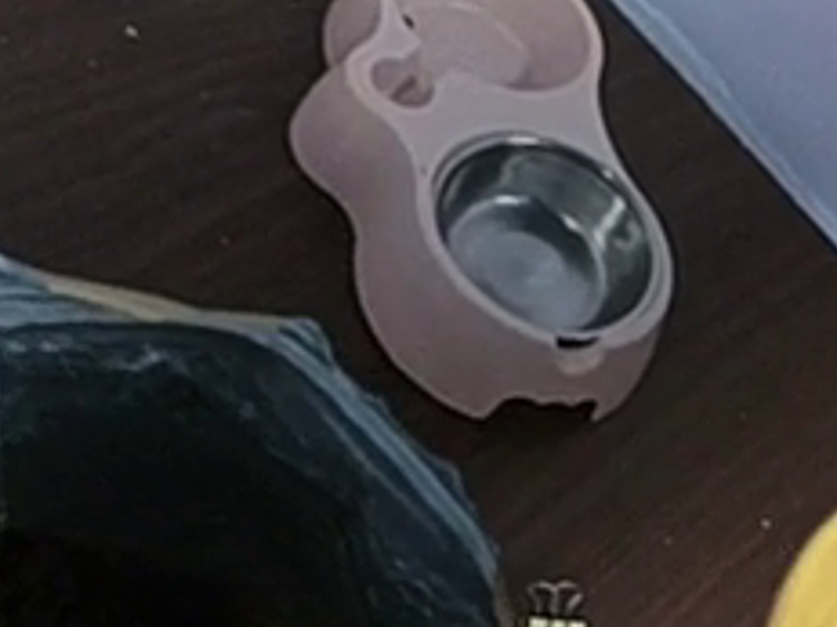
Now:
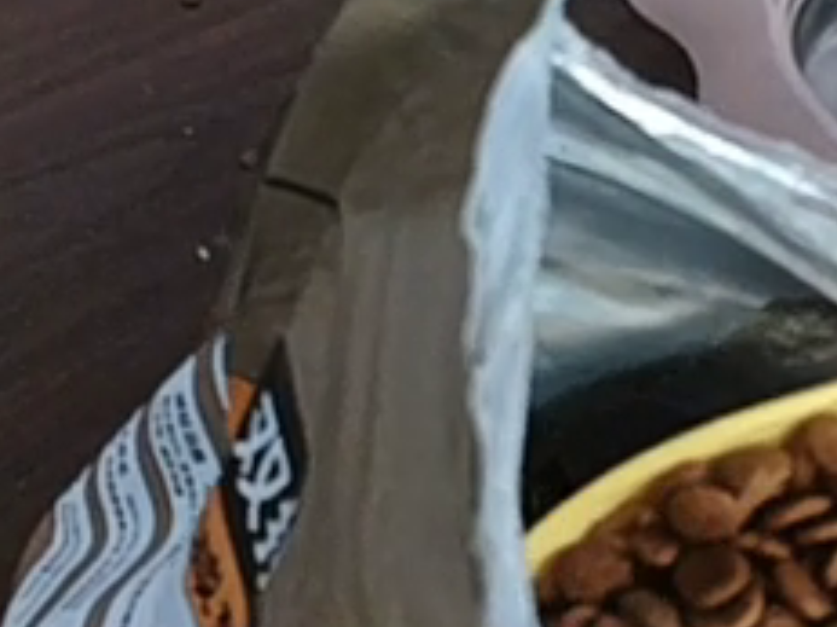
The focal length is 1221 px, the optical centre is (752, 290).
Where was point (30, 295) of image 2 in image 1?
out of view
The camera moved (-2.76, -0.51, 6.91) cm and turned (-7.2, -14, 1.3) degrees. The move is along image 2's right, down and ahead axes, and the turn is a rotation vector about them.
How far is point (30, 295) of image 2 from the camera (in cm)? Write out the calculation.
Match in image 1: out of view, so can't triangulate
Estimated depth ≈ 37.3 cm
